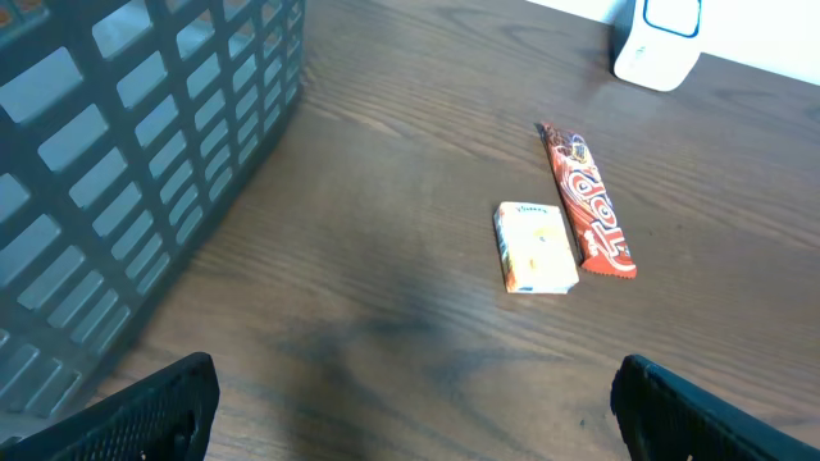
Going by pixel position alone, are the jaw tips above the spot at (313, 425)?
Yes.
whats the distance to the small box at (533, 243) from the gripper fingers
The fingertips are 25.0 centimeters from the small box at (533, 243).
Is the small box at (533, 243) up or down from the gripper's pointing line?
In gripper coordinates, the vertical direction toward the small box at (533, 243) is down.
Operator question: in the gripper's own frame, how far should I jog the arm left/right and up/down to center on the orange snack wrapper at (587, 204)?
To line the gripper up with the orange snack wrapper at (587, 204) in its own frame, it should move 15.7 centimeters to the right and 7.1 centimeters down.
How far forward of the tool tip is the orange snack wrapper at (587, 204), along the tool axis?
Looks like 27.8 centimeters.
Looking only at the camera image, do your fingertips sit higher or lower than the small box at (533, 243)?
In the camera image, the fingertips appear lower than the small box at (533, 243).
